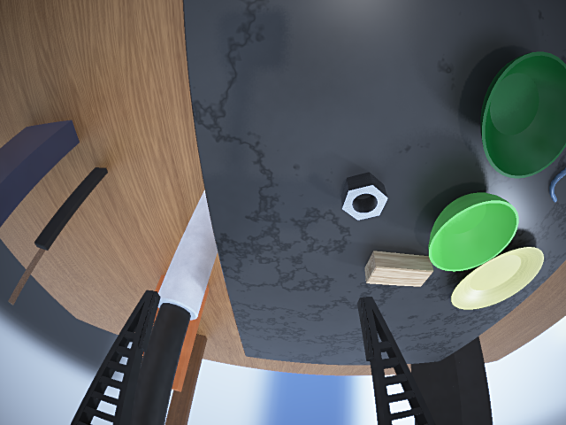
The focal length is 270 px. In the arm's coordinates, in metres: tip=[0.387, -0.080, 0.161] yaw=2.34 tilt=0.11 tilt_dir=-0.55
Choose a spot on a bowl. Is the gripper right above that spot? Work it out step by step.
Bowl: pixel (525, 115)
Spot straight below the gripper: (287, 137)
Gap right in the picture ≈ 0.222 m
Gap up in the picture ≈ 0.066 m
Picture right, in the arm's axes = (cos(yaw), sin(yaw)) = (cos(2.34), sin(2.34)) = (-0.696, 0.718)
Picture up, in the arm's axes = (-sin(yaw), cos(yaw)) = (-0.718, -0.696)
Move = gap right * picture right + gap up * picture up = 0.222 * (-0.696, 0.718) + 0.066 * (-0.718, -0.696) = (-0.202, 0.113) m
Goal = tip + move = (0.387, -0.080) + (-0.202, 0.113) = (0.185, 0.033) m
Distance to move = sqrt((-0.202)^2 + 0.113^2) = 0.231 m
Lined up (within 0.02 m)? 0.231 >= 0.02, so no
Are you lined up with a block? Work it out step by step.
Block: pixel (398, 269)
Spot straight below the gripper: (287, 137)
Gap right in the picture ≈ 0.142 m
Gap up in the picture ≈ -0.142 m
Picture right, in the arm's axes = (cos(yaw), sin(yaw)) = (cos(2.34), sin(2.34)) = (-0.696, 0.718)
Picture up, in the arm's axes = (-sin(yaw), cos(yaw)) = (-0.718, -0.696)
Move = gap right * picture right + gap up * picture up = 0.142 * (-0.696, 0.718) + (-0.142) * (-0.718, -0.696) = (0.003, 0.201) m
Goal = tip + move = (0.387, -0.080) + (0.003, 0.201) = (0.390, 0.121) m
Distance to move = sqrt(0.003^2 + 0.201^2) = 0.201 m
Lined up (within 0.02 m)? 0.201 >= 0.02, so no
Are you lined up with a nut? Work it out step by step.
Nut: pixel (365, 204)
Spot straight below the gripper: (287, 137)
Gap right in the picture ≈ 0.081 m
Gap up in the picture ≈ -0.060 m
Picture right, in the arm's axes = (cos(yaw), sin(yaw)) = (cos(2.34), sin(2.34)) = (-0.696, 0.718)
Picture up, in the arm's axes = (-sin(yaw), cos(yaw)) = (-0.718, -0.696)
Move = gap right * picture right + gap up * picture up = 0.081 * (-0.696, 0.718) + (-0.060) * (-0.718, -0.696) = (-0.013, 0.100) m
Goal = tip + move = (0.387, -0.080) + (-0.013, 0.100) = (0.374, 0.020) m
Distance to move = sqrt((-0.013)^2 + 0.100^2) = 0.101 m
Lined up (within 0.02 m)? 0.101 >= 0.02, so no
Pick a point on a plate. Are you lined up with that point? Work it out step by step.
Plate: pixel (498, 278)
Spot straight below the gripper: (287, 137)
Gap right in the picture ≈ 0.362 m
Gap up in the picture ≈ -0.193 m
Picture right, in the arm's axes = (cos(yaw), sin(yaw)) = (cos(2.34), sin(2.34)) = (-0.696, 0.718)
Picture up, in the arm's axes = (-sin(yaw), cos(yaw)) = (-0.718, -0.696)
Move = gap right * picture right + gap up * picture up = 0.362 * (-0.696, 0.718) + (-0.193) * (-0.718, -0.696) = (-0.113, 0.394) m
Goal = tip + move = (0.387, -0.080) + (-0.113, 0.394) = (0.274, 0.314) m
Distance to move = sqrt((-0.113)^2 + 0.394^2) = 0.410 m
Lined up (within 0.02 m)? 0.410 >= 0.02, so no
